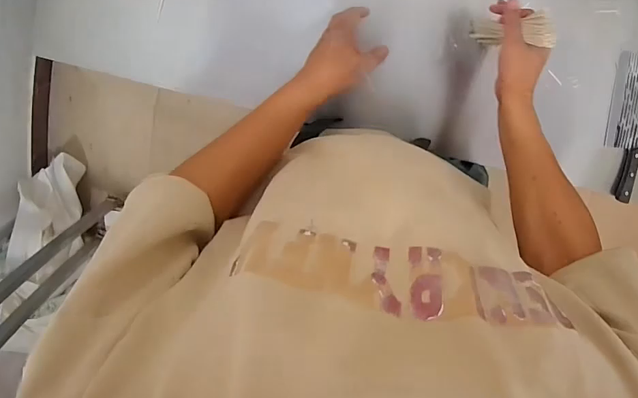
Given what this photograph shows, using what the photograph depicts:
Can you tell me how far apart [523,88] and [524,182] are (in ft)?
0.40

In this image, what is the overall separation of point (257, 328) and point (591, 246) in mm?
388

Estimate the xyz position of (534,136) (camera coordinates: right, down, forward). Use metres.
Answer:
(0.261, -0.072, 0.458)

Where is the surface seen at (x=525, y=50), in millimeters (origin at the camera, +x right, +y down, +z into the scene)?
(253, -180, 447)

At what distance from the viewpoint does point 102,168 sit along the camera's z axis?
152.4 centimetres

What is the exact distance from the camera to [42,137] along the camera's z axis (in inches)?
57.89

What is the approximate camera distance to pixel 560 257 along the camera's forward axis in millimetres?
408

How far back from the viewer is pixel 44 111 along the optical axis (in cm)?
145.3

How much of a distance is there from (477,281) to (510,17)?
35.6cm

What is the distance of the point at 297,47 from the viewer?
69.1cm

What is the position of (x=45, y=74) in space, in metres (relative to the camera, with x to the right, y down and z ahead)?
(-1.139, -0.438, 1.383)

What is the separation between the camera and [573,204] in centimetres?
42.1

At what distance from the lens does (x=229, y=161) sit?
16.36 inches

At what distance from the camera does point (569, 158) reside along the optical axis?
1.25 meters

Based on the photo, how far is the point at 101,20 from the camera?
0.67m
